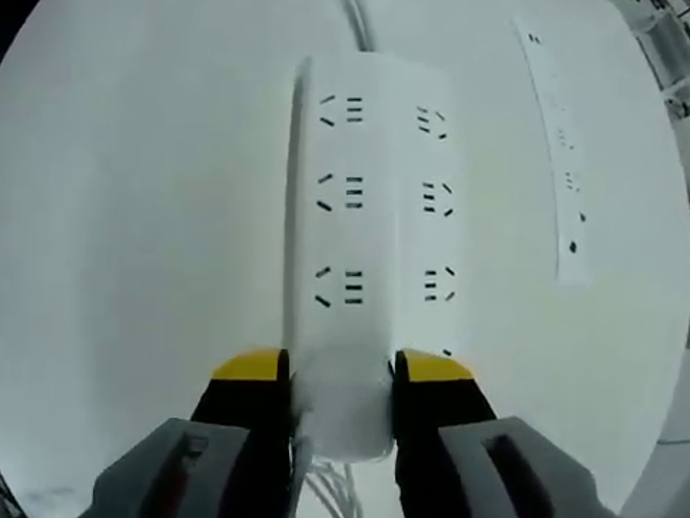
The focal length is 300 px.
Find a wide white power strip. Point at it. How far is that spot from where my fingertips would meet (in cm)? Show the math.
Where the fingertips would meet: at (371, 344), depth ≈ 12.8 cm
Wide white power strip: at (377, 266), depth ≈ 14.1 cm
Forward = object depth - fingertip depth = 14.1 - 12.8 = 1.3 cm
Right of the fingertips ≈ 0.3 cm
Down from the fingertips ≈ -3.4 cm
Distance = √(forward² + right² + down²) = √(1.3² + 0.3² + (-3.4)²) = 3.7 cm
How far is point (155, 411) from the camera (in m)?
0.13
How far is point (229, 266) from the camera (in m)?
0.16
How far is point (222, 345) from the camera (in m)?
0.15
